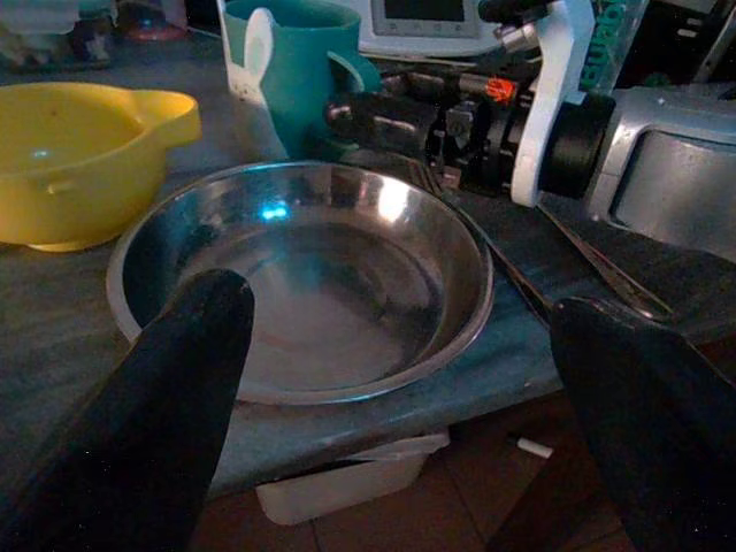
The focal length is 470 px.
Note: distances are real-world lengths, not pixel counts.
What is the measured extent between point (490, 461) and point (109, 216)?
85.4 cm

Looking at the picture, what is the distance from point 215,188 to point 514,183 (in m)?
0.145

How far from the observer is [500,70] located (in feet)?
0.684

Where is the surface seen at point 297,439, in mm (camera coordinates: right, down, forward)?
(-27, 59, 166)

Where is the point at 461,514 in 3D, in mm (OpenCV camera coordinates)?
(158, 424, 823)

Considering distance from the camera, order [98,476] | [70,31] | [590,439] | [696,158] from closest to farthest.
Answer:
[98,476]
[590,439]
[696,158]
[70,31]

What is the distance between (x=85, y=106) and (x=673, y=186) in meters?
0.288

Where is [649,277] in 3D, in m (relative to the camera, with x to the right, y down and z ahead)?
(0.149, 0.002, 0.250)

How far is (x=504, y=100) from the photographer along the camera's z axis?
0.200 meters

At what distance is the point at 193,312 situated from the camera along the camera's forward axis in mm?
79

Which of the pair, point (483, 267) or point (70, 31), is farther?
point (70, 31)

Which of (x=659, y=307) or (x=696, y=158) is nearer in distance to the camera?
(x=696, y=158)

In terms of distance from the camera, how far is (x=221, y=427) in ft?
0.279

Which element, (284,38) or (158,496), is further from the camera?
(284,38)

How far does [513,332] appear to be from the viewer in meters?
0.213

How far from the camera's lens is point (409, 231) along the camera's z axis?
0.244 metres

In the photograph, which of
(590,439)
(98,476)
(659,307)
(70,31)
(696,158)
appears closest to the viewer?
(98,476)

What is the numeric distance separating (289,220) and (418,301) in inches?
3.34

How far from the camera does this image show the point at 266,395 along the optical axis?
14.7 cm

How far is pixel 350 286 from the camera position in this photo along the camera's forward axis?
225 mm

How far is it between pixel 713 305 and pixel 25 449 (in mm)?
305

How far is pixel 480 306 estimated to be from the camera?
18.4 centimetres

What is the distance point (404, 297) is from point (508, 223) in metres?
0.096
